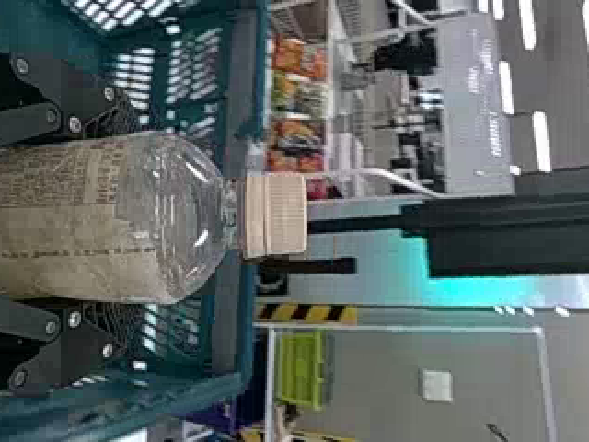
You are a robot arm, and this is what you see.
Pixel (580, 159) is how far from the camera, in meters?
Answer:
4.189 m
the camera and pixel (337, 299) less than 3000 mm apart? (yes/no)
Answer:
yes
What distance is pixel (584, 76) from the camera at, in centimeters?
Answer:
396.5 cm
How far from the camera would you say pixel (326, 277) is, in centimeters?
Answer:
218.1 cm
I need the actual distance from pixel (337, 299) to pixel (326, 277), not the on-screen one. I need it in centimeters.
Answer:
13.3 cm
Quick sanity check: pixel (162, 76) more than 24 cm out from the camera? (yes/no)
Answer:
yes
